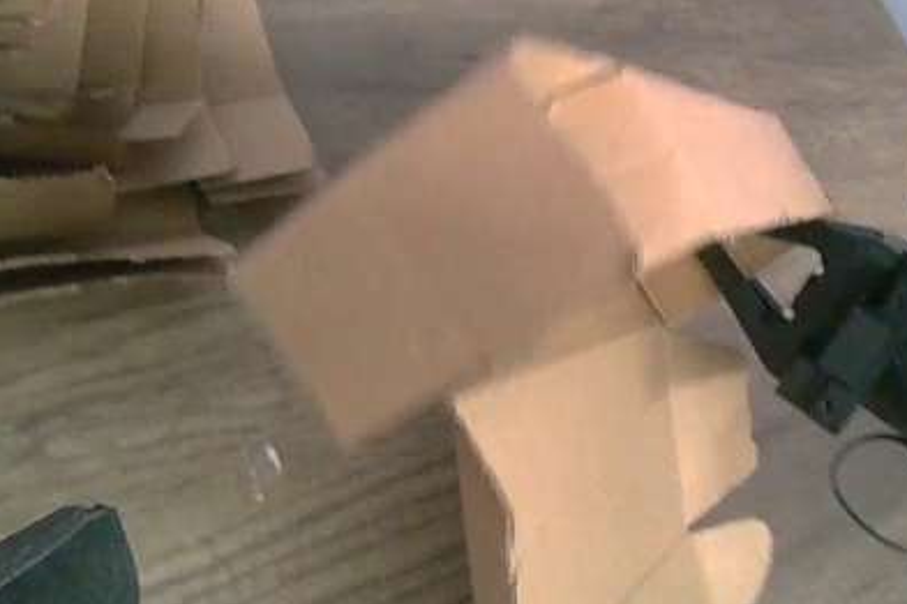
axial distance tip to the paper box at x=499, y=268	91 millimeters
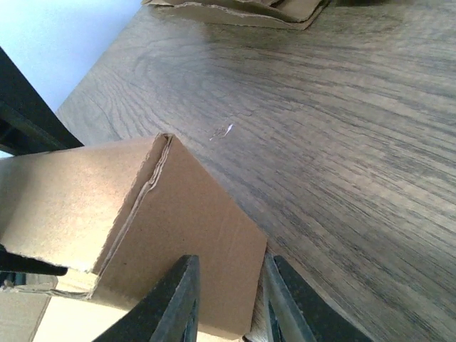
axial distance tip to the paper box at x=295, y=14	193 millimeters
